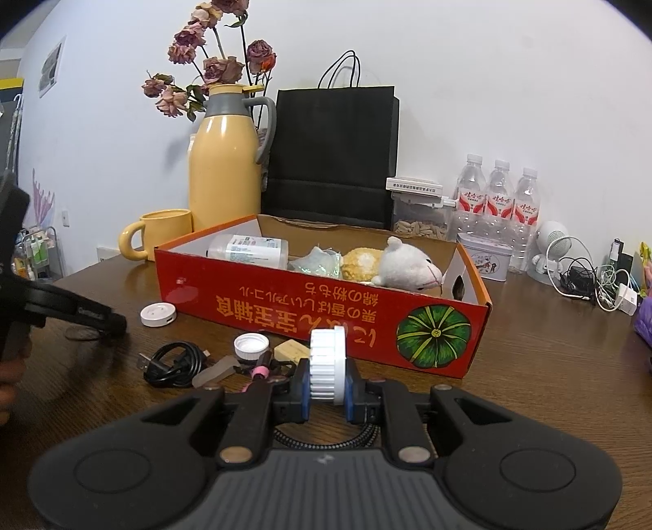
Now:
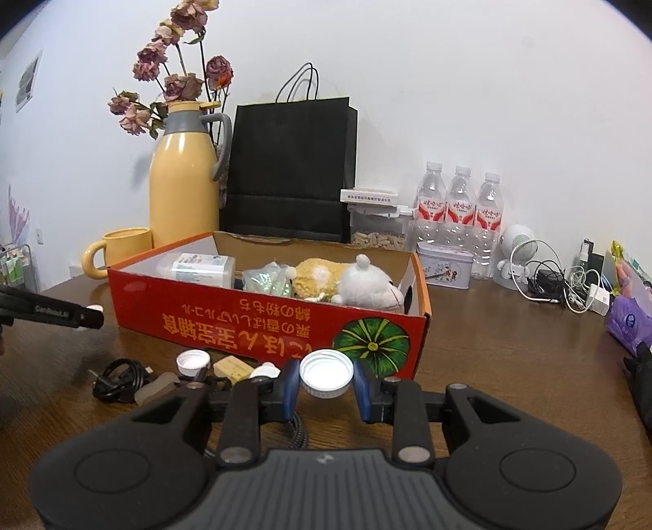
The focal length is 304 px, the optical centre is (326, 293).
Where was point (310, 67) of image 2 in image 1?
[352, 55]
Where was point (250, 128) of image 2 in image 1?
[291, 113]
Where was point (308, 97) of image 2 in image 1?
[351, 84]
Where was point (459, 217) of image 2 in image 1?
[498, 210]
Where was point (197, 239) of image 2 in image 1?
[241, 222]
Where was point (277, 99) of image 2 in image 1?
[319, 85]
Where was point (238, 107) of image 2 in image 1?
[280, 92]
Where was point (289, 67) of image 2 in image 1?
[328, 54]
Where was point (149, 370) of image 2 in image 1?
[207, 353]
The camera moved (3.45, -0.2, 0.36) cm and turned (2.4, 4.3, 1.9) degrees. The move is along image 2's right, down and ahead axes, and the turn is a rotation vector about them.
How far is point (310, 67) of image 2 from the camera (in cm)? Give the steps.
In image 1: (352, 55)
Lens distortion: too large to triangulate
Depth ~ 55.4 cm
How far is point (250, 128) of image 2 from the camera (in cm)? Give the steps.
In image 1: (291, 113)
Lens distortion: too large to triangulate
Depth ~ 54.7 cm
